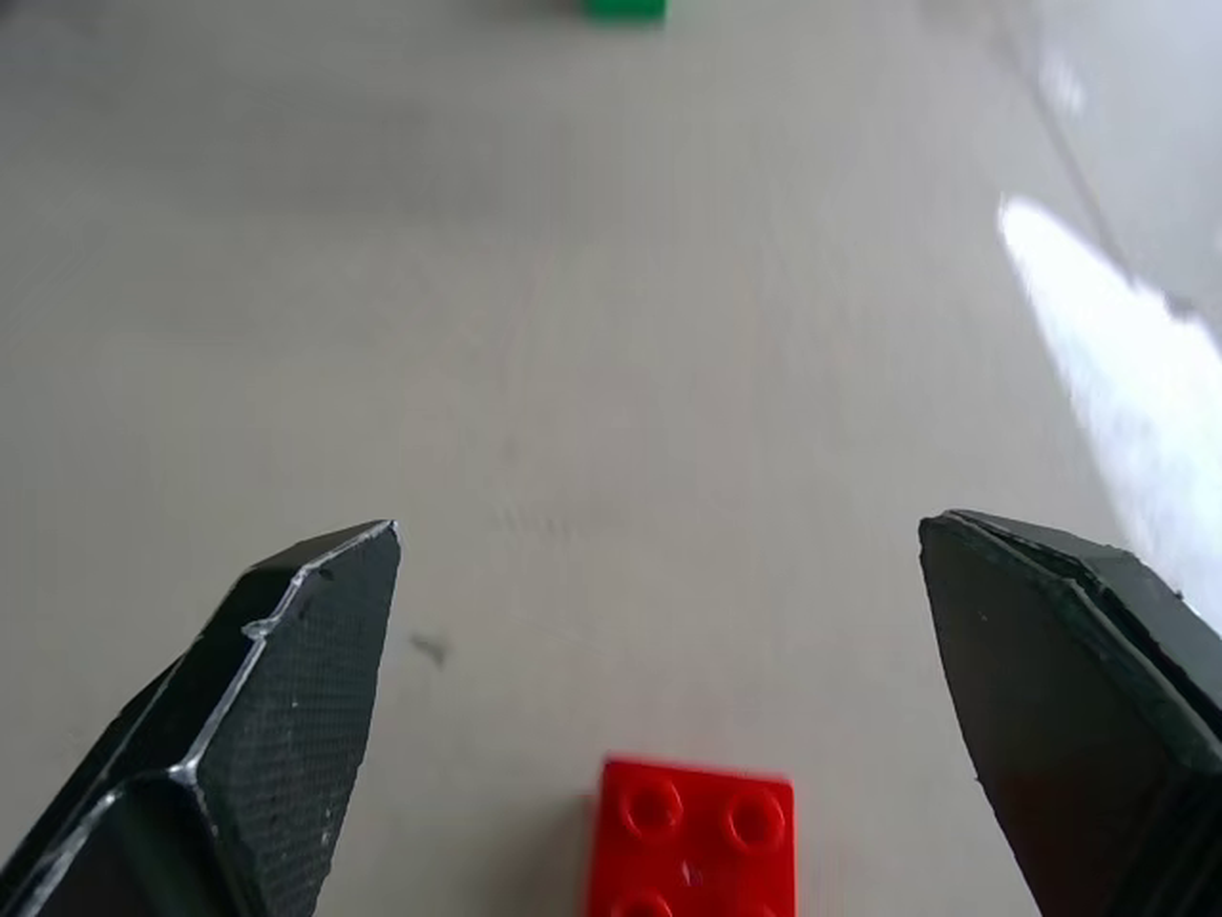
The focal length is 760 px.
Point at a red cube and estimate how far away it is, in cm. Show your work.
Position in the image: (690, 839)
Endpoints: (594, 837), (795, 837)
Apparent size = 795 - 594 = 201 px
Actual size ~ 3.1 cm
Depth = focal length * actual size / apparent size = 760 * 3.1 / 201 = 11.7 cm
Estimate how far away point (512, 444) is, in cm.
18.8
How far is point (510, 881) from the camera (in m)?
0.132
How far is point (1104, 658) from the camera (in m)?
0.064
